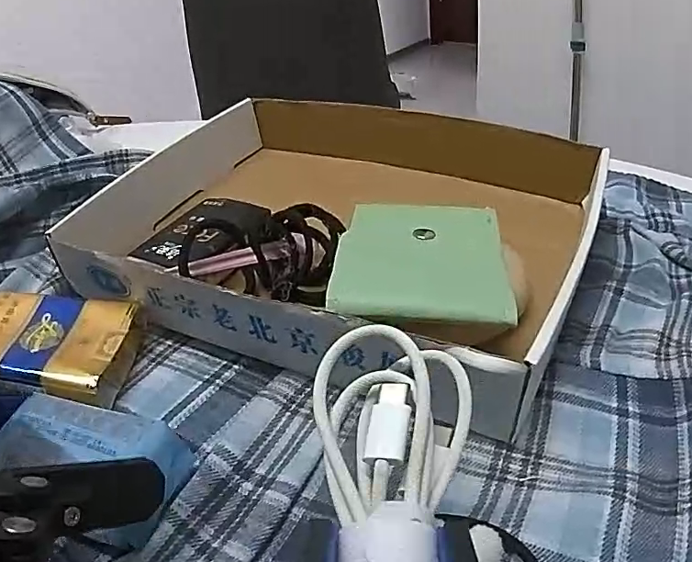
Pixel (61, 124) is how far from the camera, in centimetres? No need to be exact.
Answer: It's 35 centimetres away.
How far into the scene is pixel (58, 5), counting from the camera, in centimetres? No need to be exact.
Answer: The depth is 155 centimetres.
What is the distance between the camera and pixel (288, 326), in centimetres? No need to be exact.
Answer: Looks like 20 centimetres.
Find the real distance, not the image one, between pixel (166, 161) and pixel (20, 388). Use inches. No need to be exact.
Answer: Looks like 7 inches.
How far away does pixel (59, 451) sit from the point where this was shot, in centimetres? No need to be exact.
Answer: Maybe 17 centimetres.
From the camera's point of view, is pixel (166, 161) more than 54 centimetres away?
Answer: No
